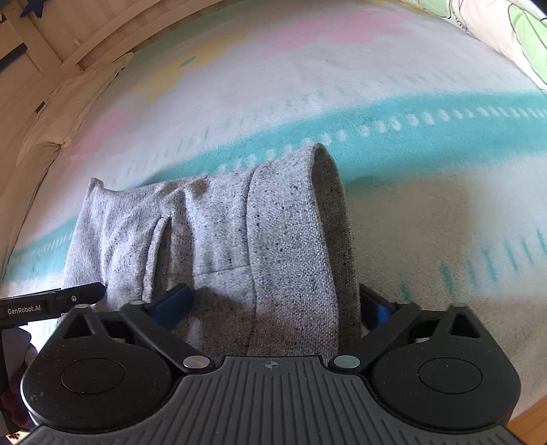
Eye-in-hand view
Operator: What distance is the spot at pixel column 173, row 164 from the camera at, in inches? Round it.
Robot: about 11 inches
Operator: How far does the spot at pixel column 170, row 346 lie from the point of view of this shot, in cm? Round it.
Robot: about 7 centimeters
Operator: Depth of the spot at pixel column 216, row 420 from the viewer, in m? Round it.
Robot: about 0.04 meters
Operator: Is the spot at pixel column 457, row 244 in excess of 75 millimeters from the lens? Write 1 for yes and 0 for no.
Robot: 1
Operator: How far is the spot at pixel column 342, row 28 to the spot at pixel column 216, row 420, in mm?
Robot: about 546 millimeters
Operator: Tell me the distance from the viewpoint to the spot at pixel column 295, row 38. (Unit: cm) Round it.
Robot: about 37 centimeters
